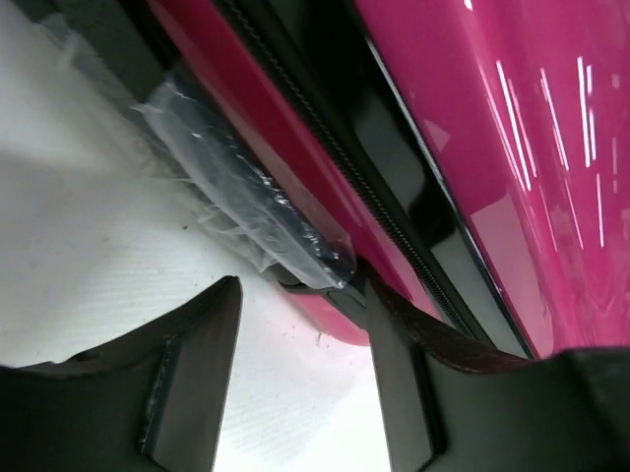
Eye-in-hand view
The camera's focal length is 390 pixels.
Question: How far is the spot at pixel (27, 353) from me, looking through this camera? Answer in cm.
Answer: 13.4 centimeters, roughly.

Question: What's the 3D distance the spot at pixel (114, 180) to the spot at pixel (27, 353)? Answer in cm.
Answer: Straight line: 7.3 centimeters.

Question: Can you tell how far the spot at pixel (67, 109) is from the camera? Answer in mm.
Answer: I'd estimate 150 millimeters.

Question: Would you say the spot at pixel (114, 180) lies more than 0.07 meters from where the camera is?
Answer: yes

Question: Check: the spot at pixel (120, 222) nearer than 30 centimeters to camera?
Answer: yes

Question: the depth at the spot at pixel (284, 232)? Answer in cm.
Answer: About 13.7 centimeters.

